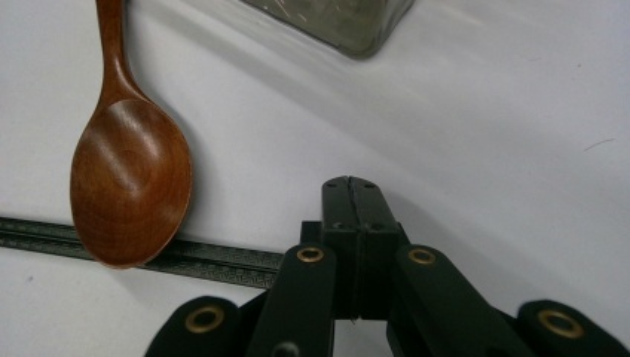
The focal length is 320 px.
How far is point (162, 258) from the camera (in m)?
0.11
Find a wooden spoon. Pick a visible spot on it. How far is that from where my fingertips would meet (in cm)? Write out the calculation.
Where the fingertips would meet: pixel (340, 197), depth ≈ 11.2 cm
Wooden spoon: pixel (132, 171), depth ≈ 12.0 cm
Ahead = object depth - fingertip depth = 12.0 - 11.2 = 0.8 cm
Right of the fingertips ≈ -7.7 cm
Down from the fingertips ≈ -0.9 cm
Straight-line distance = √(ahead² + right² + down²) = √(0.8² + (-7.7)² + (-0.9)²) = 7.8 cm
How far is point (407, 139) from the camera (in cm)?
12.1
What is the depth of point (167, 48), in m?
0.14
